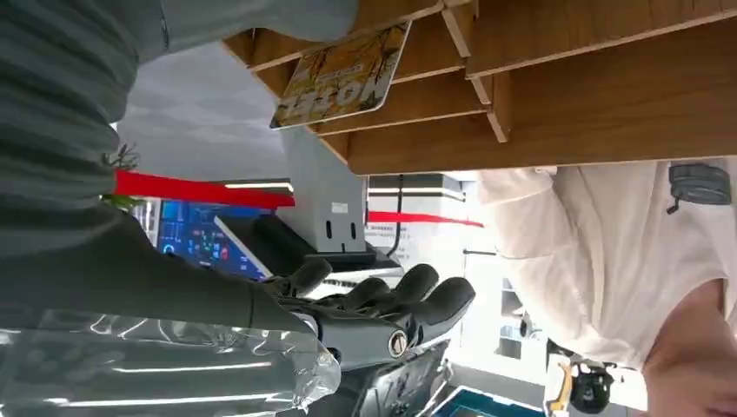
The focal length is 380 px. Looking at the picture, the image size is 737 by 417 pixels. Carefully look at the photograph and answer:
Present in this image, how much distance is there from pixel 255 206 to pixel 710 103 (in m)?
1.103

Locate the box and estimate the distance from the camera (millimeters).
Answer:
(591, 96), 162 millimeters

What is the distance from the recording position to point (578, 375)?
1.701 meters

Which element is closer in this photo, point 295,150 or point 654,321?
point 654,321

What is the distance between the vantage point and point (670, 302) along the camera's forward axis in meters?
0.497

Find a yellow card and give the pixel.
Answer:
(339, 78)

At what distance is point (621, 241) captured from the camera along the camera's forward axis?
19.22 inches

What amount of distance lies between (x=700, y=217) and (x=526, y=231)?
0.245 m

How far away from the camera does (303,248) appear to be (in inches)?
40.92

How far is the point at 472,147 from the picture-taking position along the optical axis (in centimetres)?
19.1

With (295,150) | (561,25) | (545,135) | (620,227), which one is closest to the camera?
(561,25)

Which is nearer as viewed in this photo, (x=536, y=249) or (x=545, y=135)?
(x=545, y=135)

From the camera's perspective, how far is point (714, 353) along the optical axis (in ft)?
1.621

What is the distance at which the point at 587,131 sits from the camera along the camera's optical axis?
16.1 cm

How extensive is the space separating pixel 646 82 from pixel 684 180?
477mm

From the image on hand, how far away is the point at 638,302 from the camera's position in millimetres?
494

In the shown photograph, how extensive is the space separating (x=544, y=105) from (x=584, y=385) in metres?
1.962

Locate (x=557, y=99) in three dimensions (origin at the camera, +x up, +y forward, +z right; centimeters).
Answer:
(5.1, 16.9, 8.5)

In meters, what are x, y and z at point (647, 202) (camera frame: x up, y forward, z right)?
(0.011, 0.496, 0.370)
